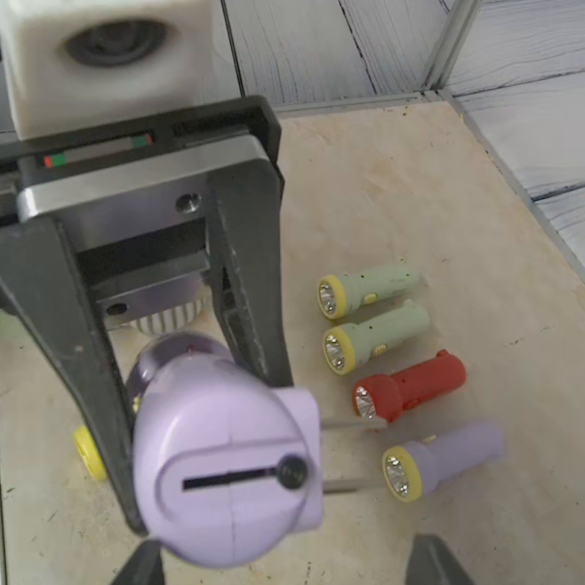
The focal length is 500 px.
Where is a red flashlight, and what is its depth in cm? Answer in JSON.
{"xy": [388, 394], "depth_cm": 47.7}
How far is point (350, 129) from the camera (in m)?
0.736
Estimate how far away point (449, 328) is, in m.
0.574
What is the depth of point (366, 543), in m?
0.434
